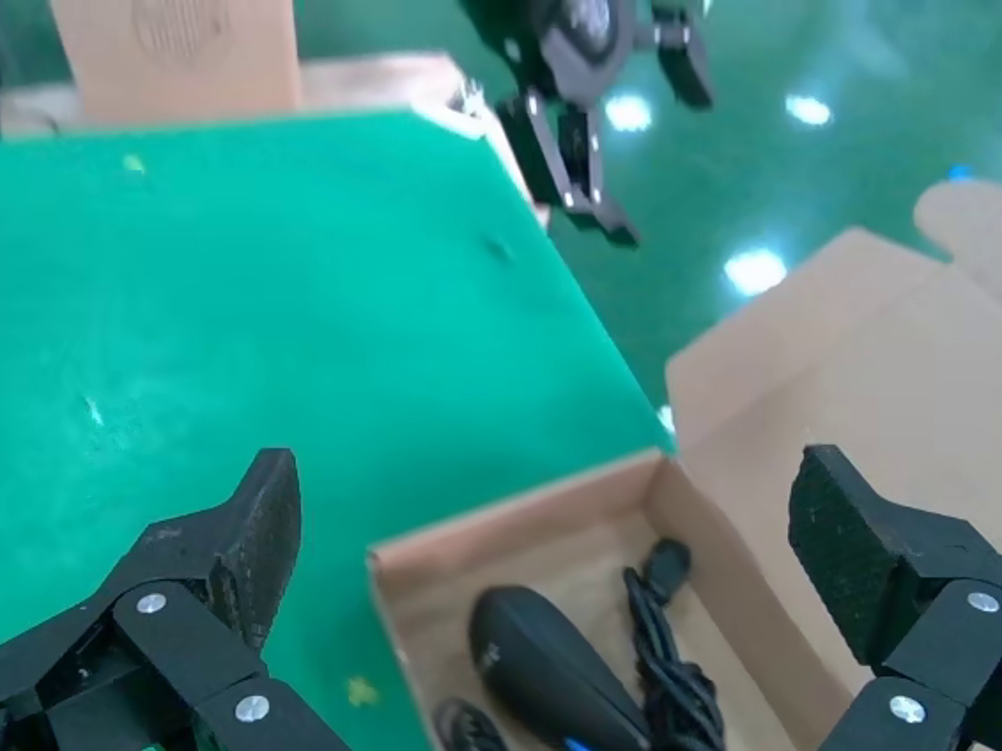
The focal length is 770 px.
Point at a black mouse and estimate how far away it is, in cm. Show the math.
Position in the image: (549, 681)
Edges: (518, 718), (595, 650)
Apparent size = √((595 − 518)² + (718 − 650)²) = 103 px
Actual size ≈ 5.0 cm
Depth = focal length × actual size ÷ apparent size = 770 × 5.0 ÷ 103 = 37.4 cm
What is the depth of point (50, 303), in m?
0.532
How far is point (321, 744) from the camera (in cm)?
7.8
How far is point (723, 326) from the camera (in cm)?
44.2
